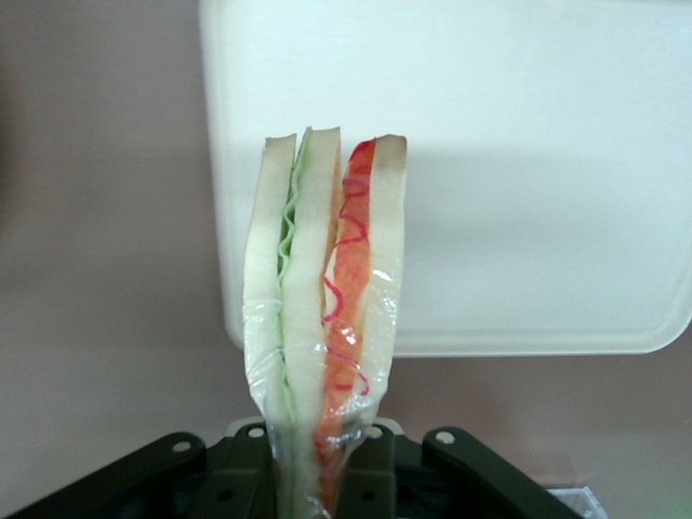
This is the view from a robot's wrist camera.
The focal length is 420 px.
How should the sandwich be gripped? Gently, without squashing it
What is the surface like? Plain, smooth and greyish-brown
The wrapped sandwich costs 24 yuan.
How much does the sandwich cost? The sandwich costs 24 yuan.
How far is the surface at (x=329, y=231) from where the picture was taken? Approx. 115 mm.
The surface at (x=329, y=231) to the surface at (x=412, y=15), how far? Approx. 199 mm.
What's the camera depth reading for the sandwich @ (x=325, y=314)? Approx. 109 mm.
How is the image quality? Slightly soft and grainy
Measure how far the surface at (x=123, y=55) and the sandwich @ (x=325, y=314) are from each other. Approx. 235 mm.
